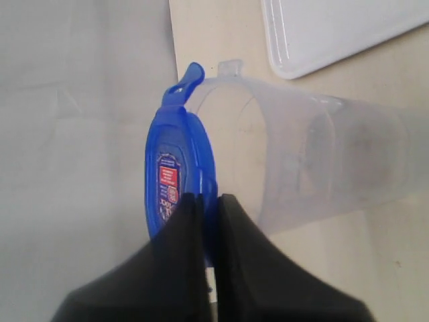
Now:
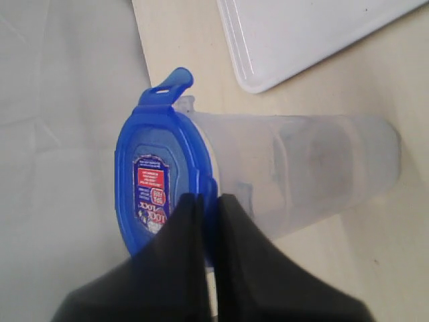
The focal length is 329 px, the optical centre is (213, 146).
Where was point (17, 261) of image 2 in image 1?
[29, 222]
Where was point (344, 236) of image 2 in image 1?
[367, 234]
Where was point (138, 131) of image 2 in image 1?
moved
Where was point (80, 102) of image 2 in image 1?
[105, 73]
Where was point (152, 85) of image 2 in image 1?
[178, 64]
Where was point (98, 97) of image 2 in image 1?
[124, 70]
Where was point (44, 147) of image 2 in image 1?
[66, 113]
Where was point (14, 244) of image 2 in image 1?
[28, 205]
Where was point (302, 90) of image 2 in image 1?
[340, 80]
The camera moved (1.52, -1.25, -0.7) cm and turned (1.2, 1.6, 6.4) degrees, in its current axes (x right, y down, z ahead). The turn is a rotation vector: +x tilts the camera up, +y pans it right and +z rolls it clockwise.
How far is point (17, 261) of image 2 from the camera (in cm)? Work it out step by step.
Same point in image 1: (29, 222)
Lens distortion: small
Without the rotation = (29, 222) rotated by (-1.2, -1.6, -6.4) degrees = (26, 252)
Disparity in x = 26 − 17 = 9 px, too small to triangulate
Depth ≈ 39.4 cm
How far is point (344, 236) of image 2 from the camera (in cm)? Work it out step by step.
Same point in image 1: (367, 234)
Lens distortion: small
Without the rotation = (367, 234) rotated by (-1.2, -1.6, -6.4) degrees = (366, 223)
Disparity in x = 366 − 344 = 22 px
Pixels from centre = 366 − 213 = 153 px
Depth = (focal length × move right − pixels from centre × move ahead) ÷ disparity = (329 × 1.52 − 153 × (-0.7)) ÷ 22 = (500.08 − (-107.1)) ÷ 22 = 607.18 ÷ 22 = 27.6 cm
